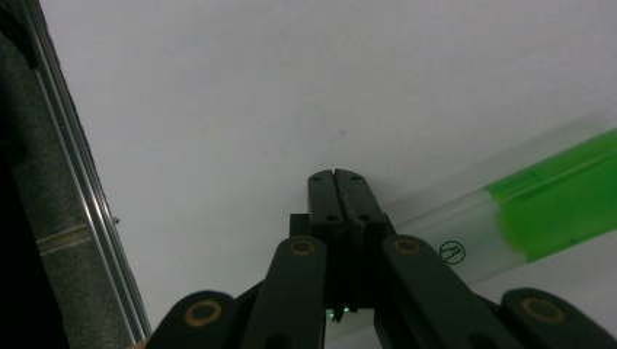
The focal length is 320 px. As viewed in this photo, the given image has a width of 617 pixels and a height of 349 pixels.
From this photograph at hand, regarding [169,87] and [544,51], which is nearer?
[544,51]

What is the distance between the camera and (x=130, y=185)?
0.143 m

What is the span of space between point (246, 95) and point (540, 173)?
0.344 feet

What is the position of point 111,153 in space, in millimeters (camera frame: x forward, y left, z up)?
(144, 91, 10)

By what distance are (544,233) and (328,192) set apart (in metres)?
0.066

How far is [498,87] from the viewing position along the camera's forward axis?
0.104 meters

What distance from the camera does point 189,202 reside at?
0.448ft

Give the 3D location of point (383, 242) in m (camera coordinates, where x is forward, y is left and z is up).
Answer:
(0.075, -0.018, -0.016)

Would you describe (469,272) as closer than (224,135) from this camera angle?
Yes

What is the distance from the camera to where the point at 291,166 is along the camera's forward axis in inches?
4.84

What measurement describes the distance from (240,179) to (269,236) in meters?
0.026

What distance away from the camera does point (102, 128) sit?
144 millimetres

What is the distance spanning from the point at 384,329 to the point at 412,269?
0.060 feet

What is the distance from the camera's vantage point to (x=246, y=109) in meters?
0.125

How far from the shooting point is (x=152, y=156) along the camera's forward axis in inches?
5.46

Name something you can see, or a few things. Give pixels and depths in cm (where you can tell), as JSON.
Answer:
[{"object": "metal rail", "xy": [88, 204]}, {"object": "pen", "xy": [560, 195], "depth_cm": 7.9}]

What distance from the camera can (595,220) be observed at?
9.1cm

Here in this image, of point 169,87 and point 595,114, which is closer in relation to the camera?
point 595,114
